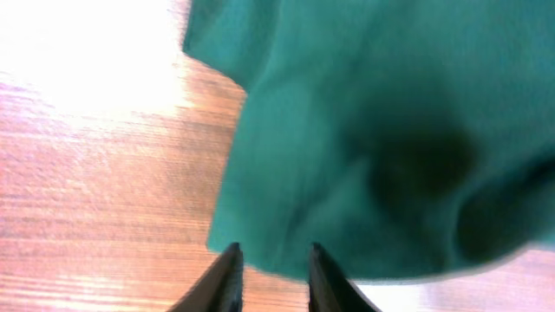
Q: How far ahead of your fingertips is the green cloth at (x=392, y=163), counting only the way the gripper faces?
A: approximately 8.0 centimetres
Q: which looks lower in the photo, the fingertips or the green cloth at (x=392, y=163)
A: the fingertips
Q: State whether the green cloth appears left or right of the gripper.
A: right
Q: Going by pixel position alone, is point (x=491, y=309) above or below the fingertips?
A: below
